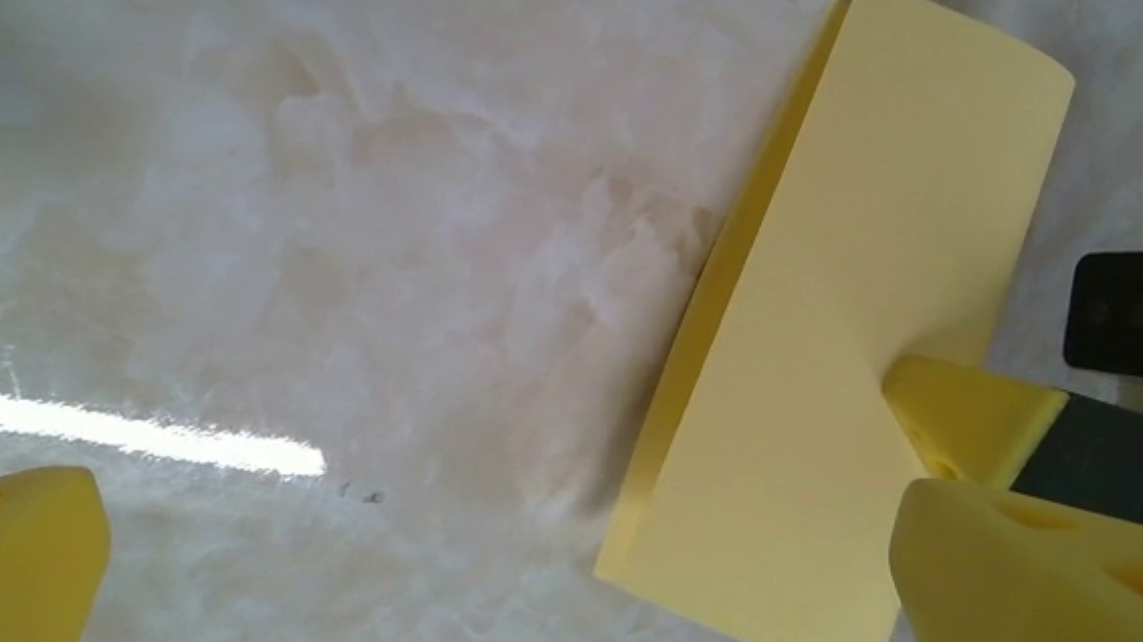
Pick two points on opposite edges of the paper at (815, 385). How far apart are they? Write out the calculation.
Actual span ≈ 19.6 cm
Endpoints: (732, 634), (943, 8)
Span in pixels = sqrt((943 - 732)^2 + (634 - 8)^2) = 661 px
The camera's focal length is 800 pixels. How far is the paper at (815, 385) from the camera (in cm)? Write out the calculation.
Depth = focal length * actual span / span in pixels = 800 * 19.6 / 661 = 23.7 cm
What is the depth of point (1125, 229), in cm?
44.6
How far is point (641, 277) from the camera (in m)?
0.230
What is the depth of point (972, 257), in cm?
23.6
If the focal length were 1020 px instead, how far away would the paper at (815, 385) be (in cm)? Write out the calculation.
Depth = focal length * actual span / span in pixels = 1020 * 19.6 / 661 = 30.2 cm
